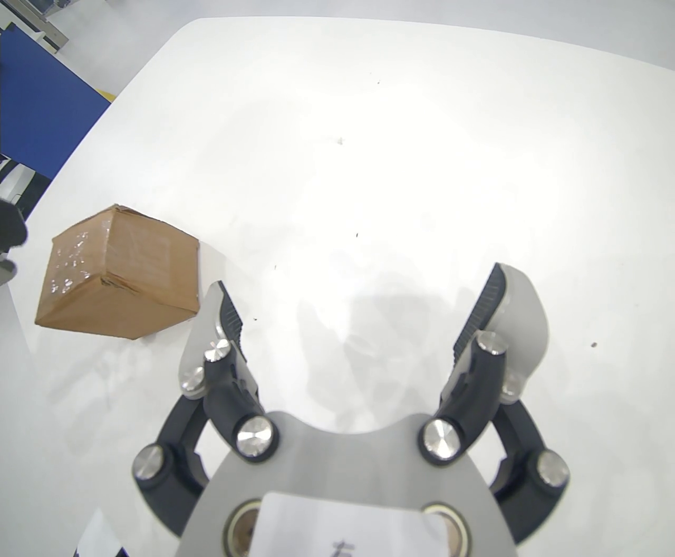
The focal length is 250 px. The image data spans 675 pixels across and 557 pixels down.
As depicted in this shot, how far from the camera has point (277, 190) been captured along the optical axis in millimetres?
256

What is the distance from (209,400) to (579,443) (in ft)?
0.63

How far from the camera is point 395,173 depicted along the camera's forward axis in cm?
22.5

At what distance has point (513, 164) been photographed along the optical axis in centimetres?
19.9

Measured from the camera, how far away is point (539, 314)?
74 mm

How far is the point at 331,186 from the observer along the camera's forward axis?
23.9 cm

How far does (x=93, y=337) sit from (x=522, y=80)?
49.9 centimetres

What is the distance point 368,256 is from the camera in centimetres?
20.6

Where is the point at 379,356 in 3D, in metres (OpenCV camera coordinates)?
(0.024, 0.065, 0.178)

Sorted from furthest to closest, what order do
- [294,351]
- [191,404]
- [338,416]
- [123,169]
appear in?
[123,169] → [294,351] → [338,416] → [191,404]

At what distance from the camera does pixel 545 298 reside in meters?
0.16

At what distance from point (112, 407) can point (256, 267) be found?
19.7cm

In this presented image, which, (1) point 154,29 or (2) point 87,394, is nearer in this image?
(2) point 87,394

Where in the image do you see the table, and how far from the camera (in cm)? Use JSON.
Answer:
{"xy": [422, 105], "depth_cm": 24.1}

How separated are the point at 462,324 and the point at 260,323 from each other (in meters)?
0.15

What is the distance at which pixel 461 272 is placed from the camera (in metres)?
0.18

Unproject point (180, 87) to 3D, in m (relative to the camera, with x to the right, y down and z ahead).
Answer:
(-0.266, -0.279, 0.388)

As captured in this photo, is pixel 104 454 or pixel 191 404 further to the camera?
pixel 104 454
